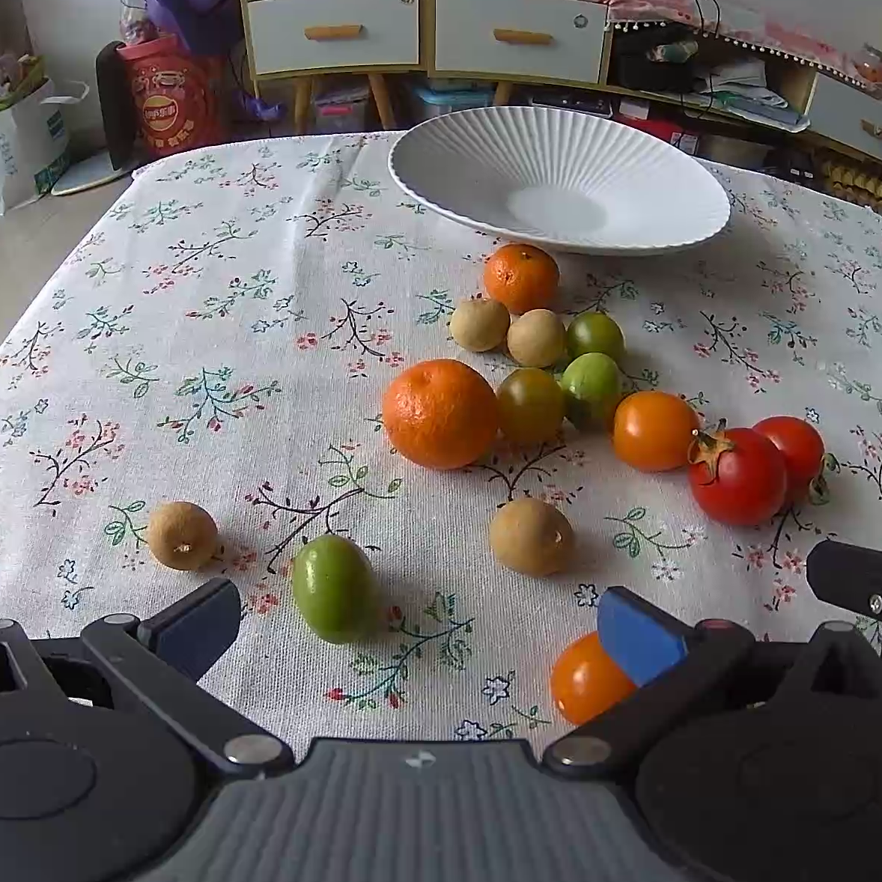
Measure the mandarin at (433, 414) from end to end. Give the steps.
Physical size ≈ 4.2 cm
Edges: (382, 414), (498, 414)
Size in pixels = 498 − 382 = 116 px
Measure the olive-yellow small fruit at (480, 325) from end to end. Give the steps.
Physical size ≈ 2.7 cm
Edges: (449, 325), (509, 325)
Size in pixels = 509 − 449 = 60 px
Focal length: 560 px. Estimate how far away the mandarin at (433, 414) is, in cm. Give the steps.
Distance from the camera = focal length × physical size ÷ size in pixels = 560 × 4.2 ÷ 116 = 20.3 cm
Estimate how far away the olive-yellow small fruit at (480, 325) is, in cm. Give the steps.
Distance from the camera = focal length × physical size ÷ size in pixels = 560 × 2.7 ÷ 60 = 25.2 cm
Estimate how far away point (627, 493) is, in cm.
21.0
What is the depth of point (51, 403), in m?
0.242
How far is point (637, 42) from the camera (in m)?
0.869
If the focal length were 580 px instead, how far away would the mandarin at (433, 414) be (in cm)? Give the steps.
Distance from the camera = focal length × physical size ÷ size in pixels = 580 × 4.2 ÷ 116 = 21.0 cm
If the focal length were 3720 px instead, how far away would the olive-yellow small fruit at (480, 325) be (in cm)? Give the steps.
Distance from the camera = focal length × physical size ÷ size in pixels = 3720 × 2.7 ÷ 60 = 167.4 cm
